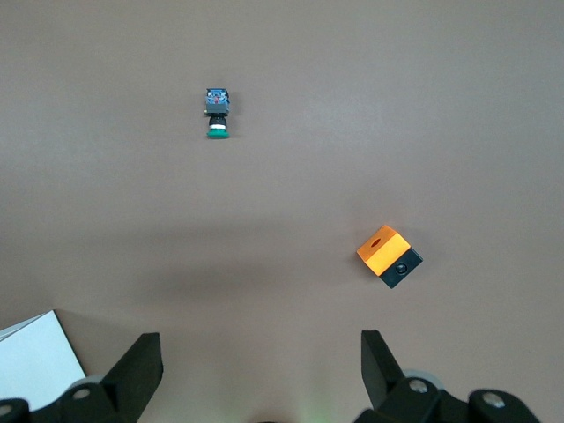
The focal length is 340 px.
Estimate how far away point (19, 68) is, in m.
0.587
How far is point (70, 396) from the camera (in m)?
0.101
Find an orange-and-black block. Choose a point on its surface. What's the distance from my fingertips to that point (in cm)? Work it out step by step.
Where the fingertips would meet: pixel (261, 337), depth ≈ 16.4 cm
Orange-and-black block: pixel (386, 253), depth ≈ 55.0 cm
Ahead = object depth - fingertip depth = 55.0 - 16.4 = 38.6 cm
Right of the fingertips ≈ 17.6 cm
Down from the fingertips ≈ 0.6 cm
Straight-line distance = sqrt(ahead^2 + right^2 + down^2) = sqrt(38.6^2 + 17.6^2 + 0.6^2) = 42.4 cm
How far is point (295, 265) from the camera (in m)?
0.633
